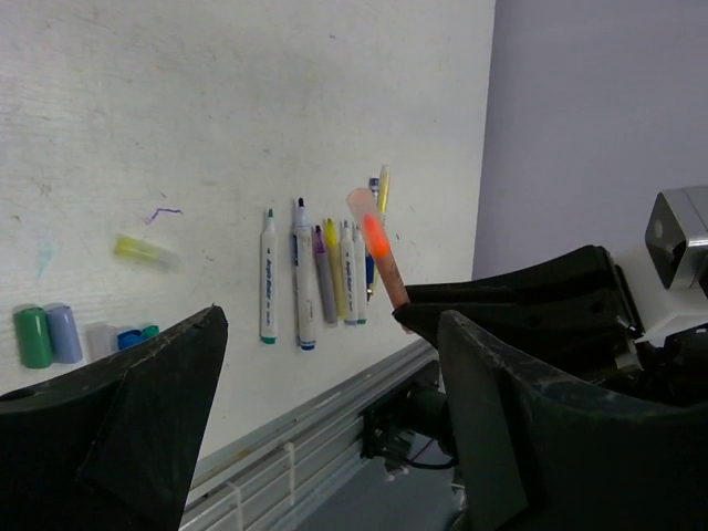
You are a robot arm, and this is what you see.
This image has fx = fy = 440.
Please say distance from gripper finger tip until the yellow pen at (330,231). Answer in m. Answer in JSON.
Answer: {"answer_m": 0.266}
